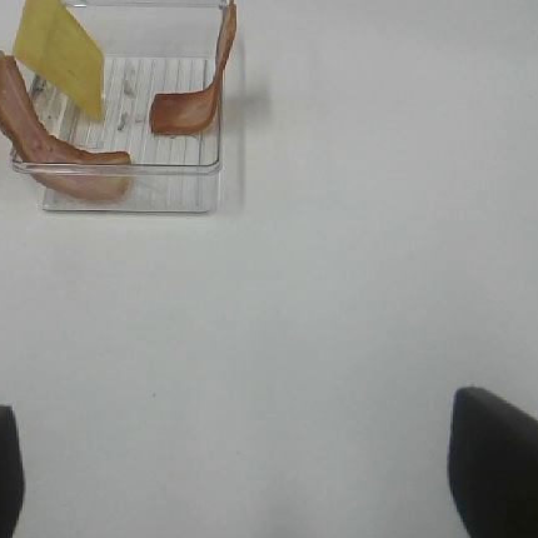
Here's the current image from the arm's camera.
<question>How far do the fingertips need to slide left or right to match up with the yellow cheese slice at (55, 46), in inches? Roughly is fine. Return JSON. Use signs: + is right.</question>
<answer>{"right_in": -5}</answer>
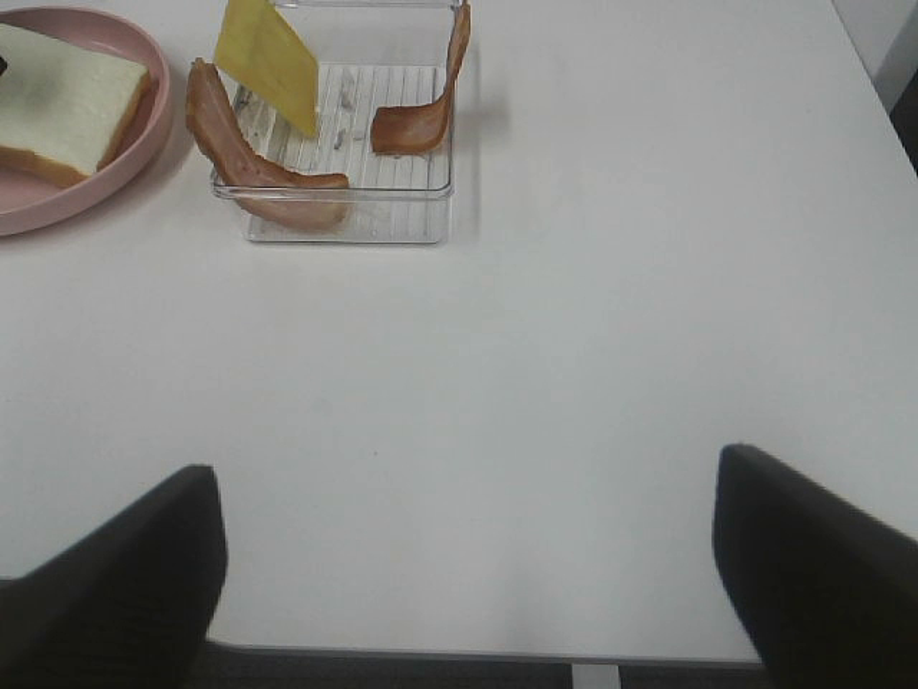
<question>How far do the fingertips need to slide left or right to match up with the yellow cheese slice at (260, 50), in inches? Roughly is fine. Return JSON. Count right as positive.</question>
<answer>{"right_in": -5}</answer>
